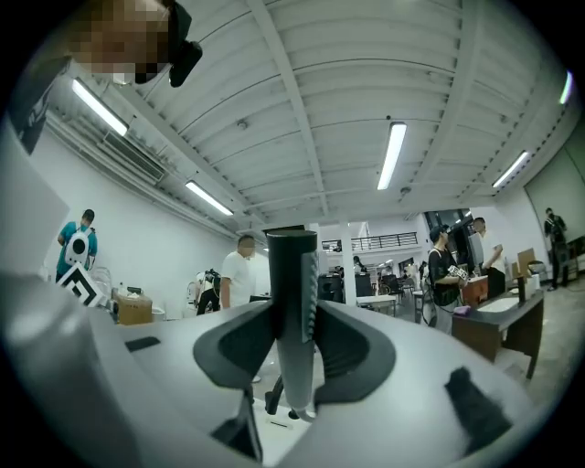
Q: Note to self: check how much farther the surface at (218, 198) is from the camera than the surface at (341, 180). Give it in meters.
A: ~0.50 m
Q: Is the surface at (186, 167) nearer to the camera than the surface at (325, 117), or the other way round?
A: the surface at (325, 117)
Q: Can you tell how far the surface at (303, 144) is from the camera? Give it in meters.
A: ~1.76 m
Q: Can you estimate how far the surface at (186, 167) is from the surface at (341, 180)? Give it in meters.
A: ~2.87 m
Q: How far back from the lens is the surface at (239, 276)? Give it in meters.
A: ~1.38 m
Q: Please determine how far apart the surface at (265, 114) and the surface at (218, 198) are. Give it in meters.
A: ~2.27 m
Q: Estimate the distance that separates the surface at (325, 117) and the surface at (239, 276). Give it in meters.
A: ~2.09 m
Q: How far off is the surface at (265, 114) from whoever took this picture? Give it in meters.
A: ~1.32 m
